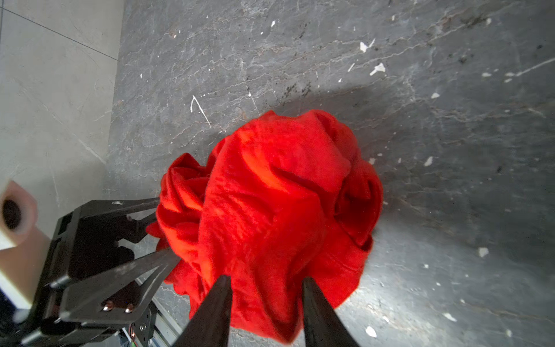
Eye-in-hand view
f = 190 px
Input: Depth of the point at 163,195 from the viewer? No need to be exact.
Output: Roughly 16 cm
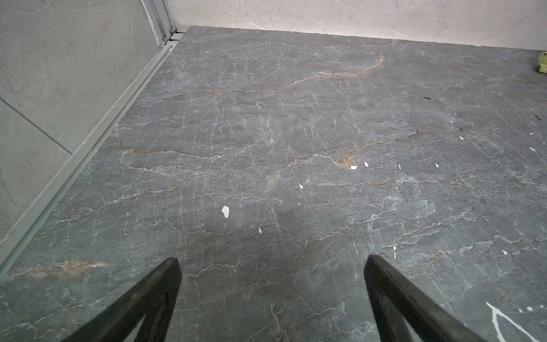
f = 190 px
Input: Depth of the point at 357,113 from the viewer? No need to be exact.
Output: Roughly 24 cm
